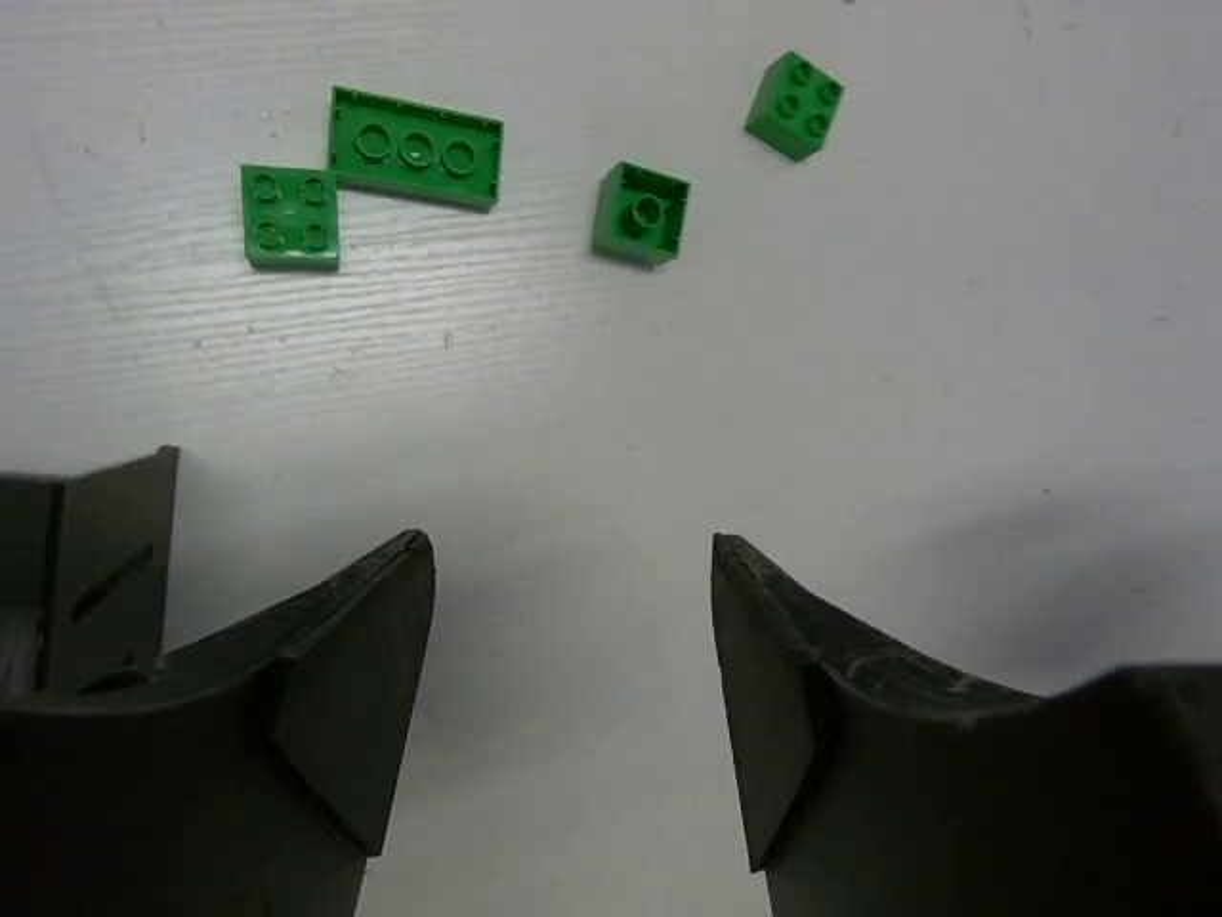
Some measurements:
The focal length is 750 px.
Q: Is the green lego located at (x=401, y=148) thinner than 20 millimetres in width?
(1) No (2) Yes
A: (1) No
Q: Tell me the move, in the camera's own directions (left/right, up/down, forward/back), that brings the green lego located at (x=401, y=148) to where the green brick located at (x=291, y=214) is.
(1) 34 millimetres left / 31 millimetres up / 18 millimetres back (2) 34 millimetres right / 31 millimetres up / 18 millimetres back (3) 34 millimetres right / 31 millimetres down / 18 millimetres back (4) 34 millimetres left / 31 millimetres down / 18 millimetres back
A: (4) 34 millimetres left / 31 millimetres down / 18 millimetres back
Q: Does the green brick located at (x=291, y=214) measure wider than 10 millimetres?
(1) No (2) Yes
A: (2) Yes
